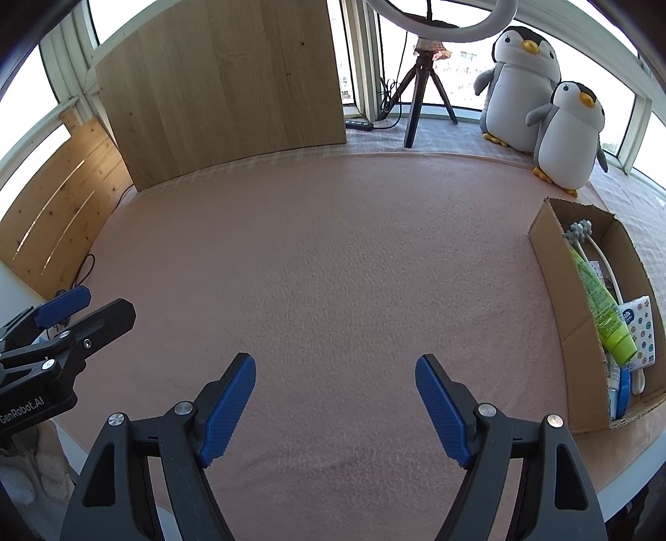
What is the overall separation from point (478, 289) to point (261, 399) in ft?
0.78

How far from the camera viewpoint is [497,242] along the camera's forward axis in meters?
0.26

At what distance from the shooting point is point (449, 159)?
36.0cm

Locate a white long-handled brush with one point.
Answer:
(614, 279)

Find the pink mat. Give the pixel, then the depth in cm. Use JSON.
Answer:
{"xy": [333, 258], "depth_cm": 28.2}

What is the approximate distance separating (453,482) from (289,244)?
303 millimetres

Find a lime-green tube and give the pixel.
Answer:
[600, 303]

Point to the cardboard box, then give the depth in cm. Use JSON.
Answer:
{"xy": [553, 291], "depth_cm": 20.7}

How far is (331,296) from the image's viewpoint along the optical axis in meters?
0.26

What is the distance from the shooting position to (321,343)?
0.764ft

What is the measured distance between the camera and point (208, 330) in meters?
0.26

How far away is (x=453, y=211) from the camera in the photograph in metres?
0.30

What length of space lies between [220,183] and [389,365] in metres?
0.42

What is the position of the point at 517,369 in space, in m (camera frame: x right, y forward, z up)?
(0.171, 0.188, -0.075)

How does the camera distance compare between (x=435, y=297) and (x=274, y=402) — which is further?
(x=435, y=297)

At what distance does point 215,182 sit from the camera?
423 mm

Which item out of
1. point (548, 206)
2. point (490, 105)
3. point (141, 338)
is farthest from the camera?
point (490, 105)

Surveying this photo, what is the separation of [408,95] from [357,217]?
1.334 ft

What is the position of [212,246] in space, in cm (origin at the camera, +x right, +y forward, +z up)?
(-16.8, 32.5, 5.9)

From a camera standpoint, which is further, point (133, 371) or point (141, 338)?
point (141, 338)

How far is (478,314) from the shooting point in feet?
0.73
